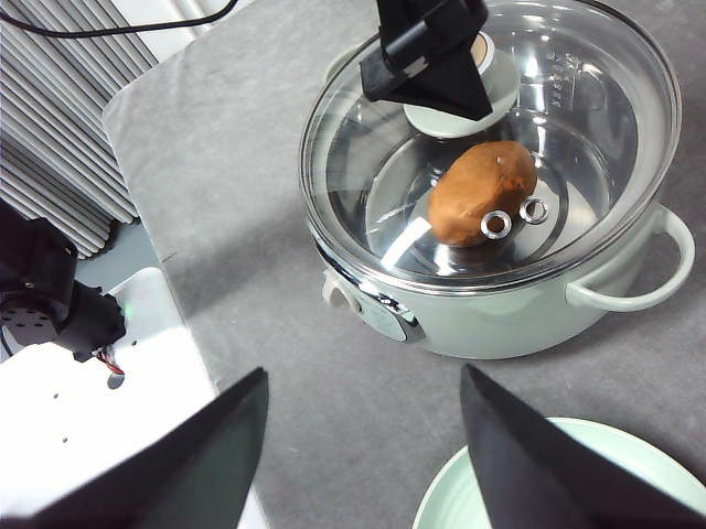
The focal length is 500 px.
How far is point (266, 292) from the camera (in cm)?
48.6
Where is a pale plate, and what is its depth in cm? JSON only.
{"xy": [452, 504], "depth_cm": 34.6}
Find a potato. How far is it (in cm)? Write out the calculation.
Pixel: (493, 175)
Opposite edges: (436, 237), (525, 148)
Size in pixels = √((525 − 436)² + (237 − 148)²) = 126 px
Actual size ≈ 8.9 cm
Depth = focal length × actual size / size in pixels = 500 × 8.9 / 126 = 35.3 cm
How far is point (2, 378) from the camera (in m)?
0.534
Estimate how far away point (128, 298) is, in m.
0.535
